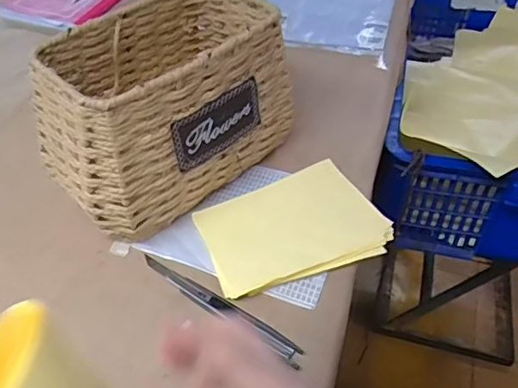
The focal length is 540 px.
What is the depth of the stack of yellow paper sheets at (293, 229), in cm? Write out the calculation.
Edges: (222, 292), (393, 222)
Real size ≈ 18.5 cm
Size in the image = √((393 - 222)² + (292 - 222)²) = 185 px
Depth = focal length · real size / size in the image = 540 · 18.5 / 185 = 54.0 cm
